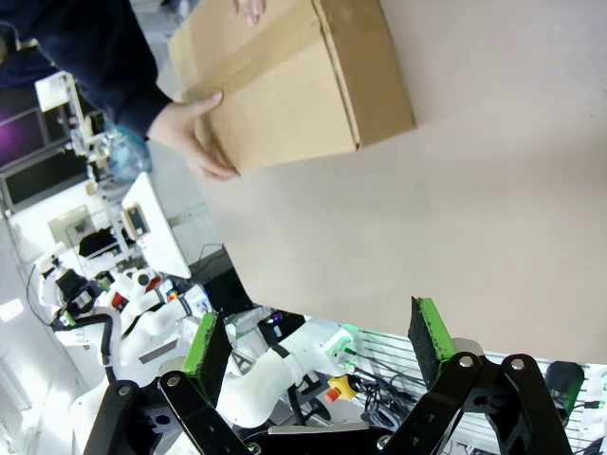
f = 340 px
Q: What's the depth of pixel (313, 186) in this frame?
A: Depth: 0.541 m.
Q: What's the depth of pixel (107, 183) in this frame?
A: Depth: 4.320 m.
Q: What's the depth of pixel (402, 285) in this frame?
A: Depth: 0.480 m.
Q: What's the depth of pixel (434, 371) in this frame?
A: Depth: 0.099 m.
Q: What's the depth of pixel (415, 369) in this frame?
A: Depth: 0.742 m.
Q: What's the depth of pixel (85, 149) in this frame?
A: Depth: 4.138 m.
